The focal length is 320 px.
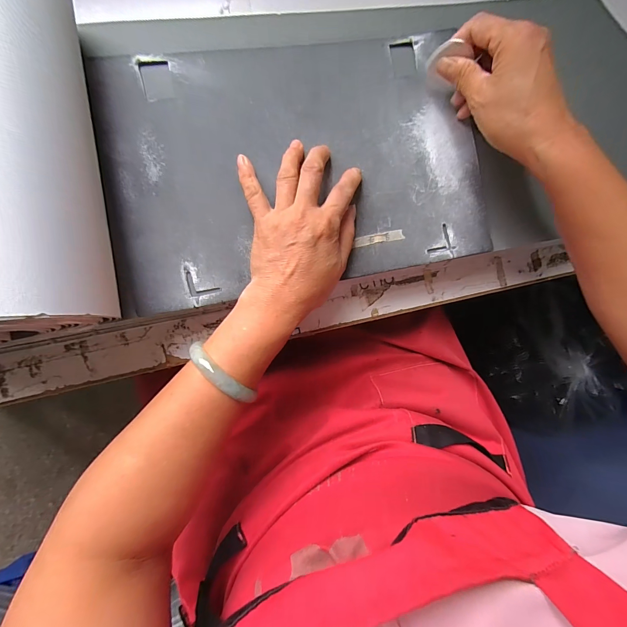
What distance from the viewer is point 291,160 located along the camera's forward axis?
0.951 ft

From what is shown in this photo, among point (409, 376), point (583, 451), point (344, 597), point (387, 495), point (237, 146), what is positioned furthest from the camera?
point (583, 451)

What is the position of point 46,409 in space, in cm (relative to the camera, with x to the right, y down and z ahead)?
(-82.6, 30.2, 102.9)

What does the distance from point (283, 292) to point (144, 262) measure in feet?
0.431

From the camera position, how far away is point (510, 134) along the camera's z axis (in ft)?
0.846

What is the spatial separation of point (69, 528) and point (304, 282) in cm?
23.1

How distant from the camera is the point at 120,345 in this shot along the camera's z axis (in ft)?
1.115

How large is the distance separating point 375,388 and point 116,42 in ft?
1.387

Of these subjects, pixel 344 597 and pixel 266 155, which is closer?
pixel 344 597

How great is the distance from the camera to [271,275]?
0.274m

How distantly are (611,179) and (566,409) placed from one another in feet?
2.160

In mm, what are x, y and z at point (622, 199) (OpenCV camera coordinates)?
(230, -84, 226)

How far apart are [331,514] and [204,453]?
0.119 m

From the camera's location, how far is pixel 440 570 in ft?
0.509

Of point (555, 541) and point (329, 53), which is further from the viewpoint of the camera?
point (329, 53)

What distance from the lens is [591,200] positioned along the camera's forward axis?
0.768ft

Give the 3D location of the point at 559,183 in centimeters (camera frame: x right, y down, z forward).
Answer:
(19.7, -10.3, 24.5)

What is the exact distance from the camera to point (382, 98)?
319 mm

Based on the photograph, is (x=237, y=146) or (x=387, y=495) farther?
(x=237, y=146)

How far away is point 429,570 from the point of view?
15.5cm

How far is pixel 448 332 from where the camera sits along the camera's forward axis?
0.441m

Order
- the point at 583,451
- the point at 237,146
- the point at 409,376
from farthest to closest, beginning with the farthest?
the point at 583,451 → the point at 409,376 → the point at 237,146

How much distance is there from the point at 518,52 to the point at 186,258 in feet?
1.029
